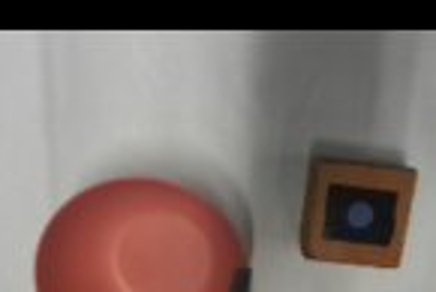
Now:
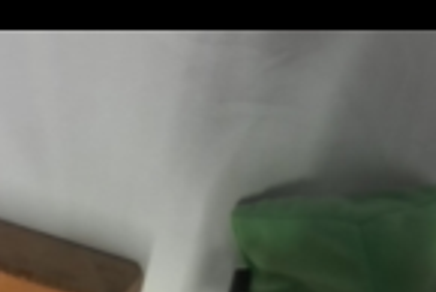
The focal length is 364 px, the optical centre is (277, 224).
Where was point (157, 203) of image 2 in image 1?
[407, 133]
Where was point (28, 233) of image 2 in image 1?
[353, 160]
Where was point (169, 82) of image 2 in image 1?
[408, 74]
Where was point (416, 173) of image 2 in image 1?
out of view
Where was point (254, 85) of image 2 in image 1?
out of view
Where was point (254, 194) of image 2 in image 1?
out of view
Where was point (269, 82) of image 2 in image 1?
out of view
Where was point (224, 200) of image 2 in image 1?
out of view
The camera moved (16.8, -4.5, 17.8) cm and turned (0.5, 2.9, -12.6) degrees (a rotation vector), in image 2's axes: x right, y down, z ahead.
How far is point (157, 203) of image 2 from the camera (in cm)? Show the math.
Same point in image 1: (407, 133)
Lens distortion: small
Corrected for the turn = (407, 133) rotated by (-0.5, -2.9, 12.6) degrees = (402, 166)
Parallax in x = 402 - 157 = 245 px
Pixels from centre = 402 - 277 = 125 px
Depth = (focal length · move right - pixels from centre · move ahead) / parallax = (364 · 16.8 - 125 · 17.8) / 245 = (6115.2 - 2225) / 245 = 3890.2 / 245 = 15.9 cm
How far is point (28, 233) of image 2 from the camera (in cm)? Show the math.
Same point in image 1: (353, 160)
Lens distortion: small
Corrected for the turn = (353, 160) rotated by (-0.5, -2.9, 12.6) degrees = (346, 180)
Parallax in x = 346 - 28 = 318 px
Pixels from centre = 346 - 277 = 69 px
Depth = (focal length · move right - pixels from centre · move ahead) / parallax = (364 · 16.8 - 69 · 17.8) / 318 = (6115.2 - 1228.2) / 318 = 4887 / 318 = 15.4 cm
